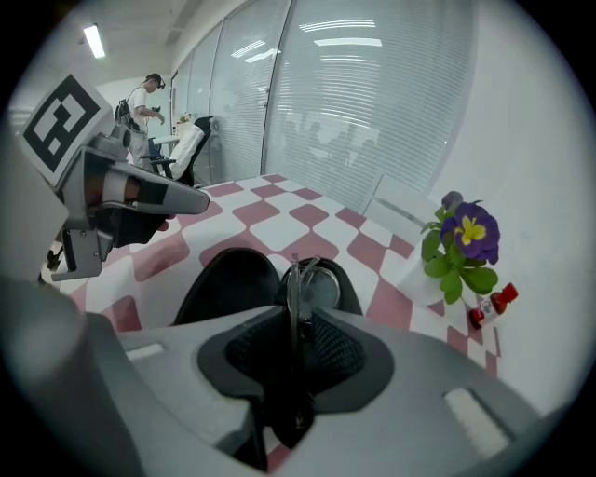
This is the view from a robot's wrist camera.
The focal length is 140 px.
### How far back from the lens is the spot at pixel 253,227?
22.7 centimetres, roughly.

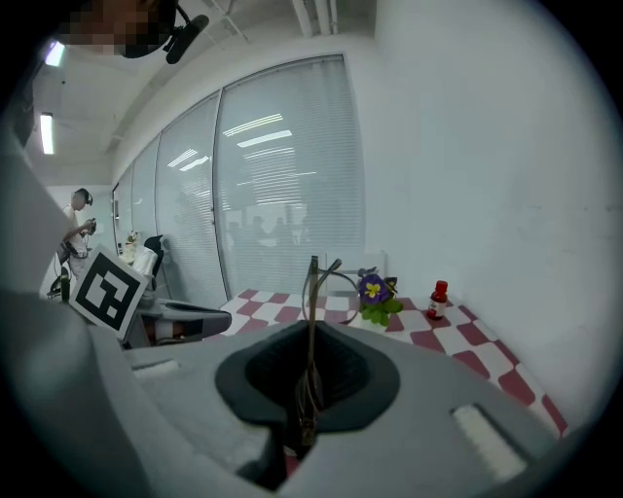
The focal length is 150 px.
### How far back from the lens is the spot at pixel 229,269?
110.4 centimetres, roughly.

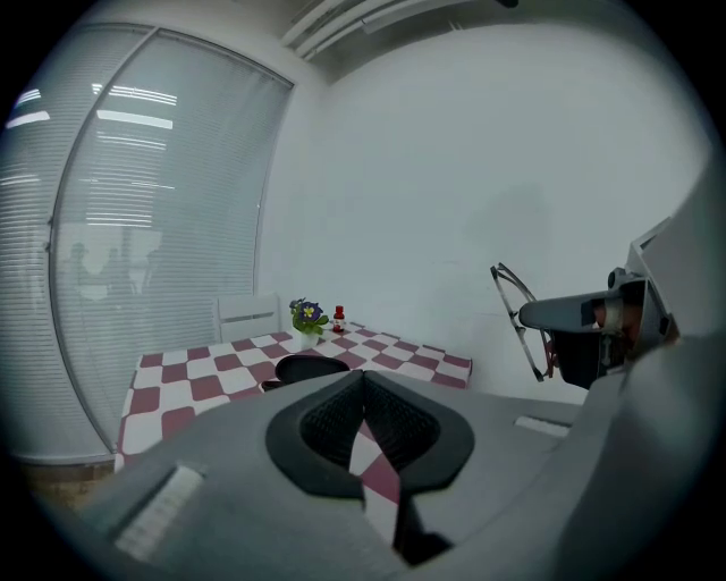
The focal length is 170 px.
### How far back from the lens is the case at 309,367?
37.8 centimetres, roughly.

